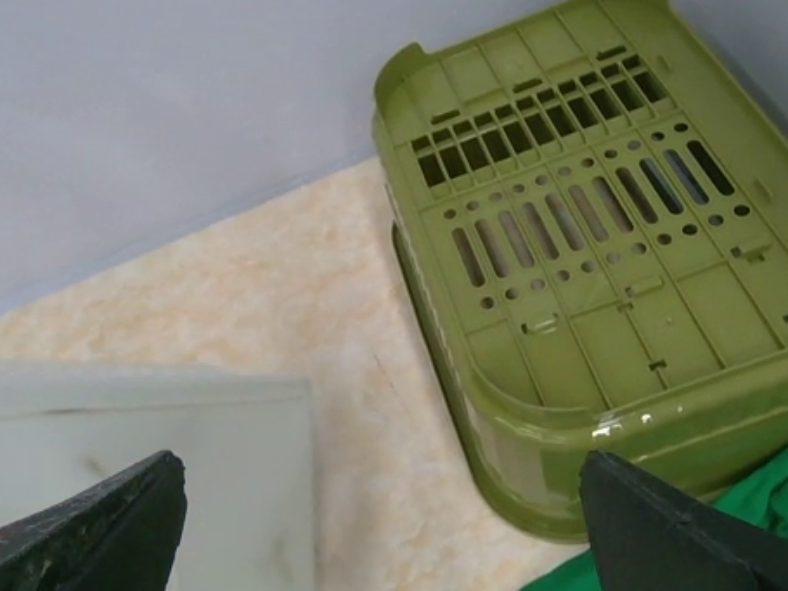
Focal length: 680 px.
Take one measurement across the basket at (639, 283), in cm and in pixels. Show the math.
Physical size: about 37.6 cm
Edges: (550, 8), (726, 486)
Size in the image = sqrt((726 - 550)^2 + (486 - 8)^2) = 509 px
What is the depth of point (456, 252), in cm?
43.7
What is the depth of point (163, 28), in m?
0.557
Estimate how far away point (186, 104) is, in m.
0.617
